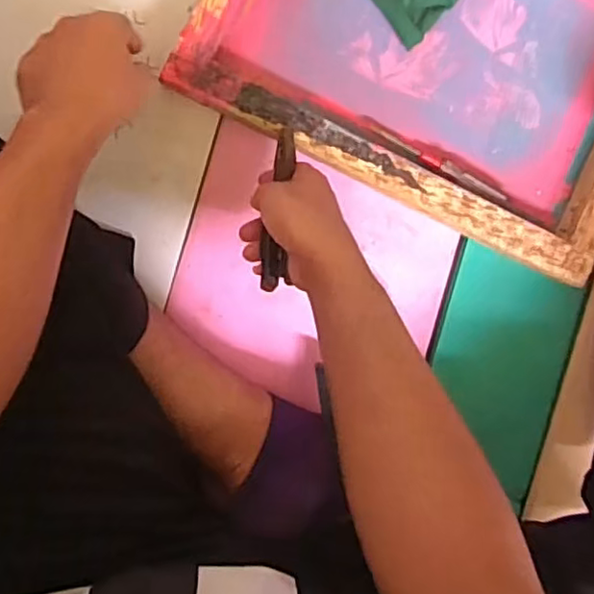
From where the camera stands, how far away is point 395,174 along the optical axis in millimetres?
615

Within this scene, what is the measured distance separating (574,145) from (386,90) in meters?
0.211

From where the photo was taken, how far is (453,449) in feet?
1.391

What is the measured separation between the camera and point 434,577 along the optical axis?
0.404 metres

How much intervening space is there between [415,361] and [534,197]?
31.2 cm

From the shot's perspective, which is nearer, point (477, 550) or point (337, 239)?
point (477, 550)

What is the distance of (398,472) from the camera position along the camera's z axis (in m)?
0.432

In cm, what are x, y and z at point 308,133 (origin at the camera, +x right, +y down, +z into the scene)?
(1.0, -15.3, 58.9)

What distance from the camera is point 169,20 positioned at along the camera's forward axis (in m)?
0.581

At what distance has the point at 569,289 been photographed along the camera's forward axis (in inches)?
27.21

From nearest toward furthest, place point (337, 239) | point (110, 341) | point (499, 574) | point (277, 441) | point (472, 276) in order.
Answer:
1. point (499, 574)
2. point (337, 239)
3. point (110, 341)
4. point (277, 441)
5. point (472, 276)

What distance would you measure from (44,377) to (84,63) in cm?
24.0

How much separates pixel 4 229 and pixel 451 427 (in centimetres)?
30.6

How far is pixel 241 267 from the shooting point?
627 millimetres

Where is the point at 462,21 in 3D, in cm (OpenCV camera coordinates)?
(16.7, -27.9, 63.3)

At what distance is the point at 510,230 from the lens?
2.115 ft

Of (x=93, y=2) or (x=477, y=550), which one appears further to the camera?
(x=93, y=2)

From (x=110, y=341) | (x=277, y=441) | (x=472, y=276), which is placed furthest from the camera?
(x=472, y=276)

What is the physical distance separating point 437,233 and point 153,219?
286 millimetres

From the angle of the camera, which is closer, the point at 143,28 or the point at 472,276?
the point at 143,28

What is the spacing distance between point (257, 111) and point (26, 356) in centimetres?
29.7

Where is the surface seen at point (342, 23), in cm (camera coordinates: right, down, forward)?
(4.5, -27.0, 61.3)

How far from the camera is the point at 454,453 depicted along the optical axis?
423 mm
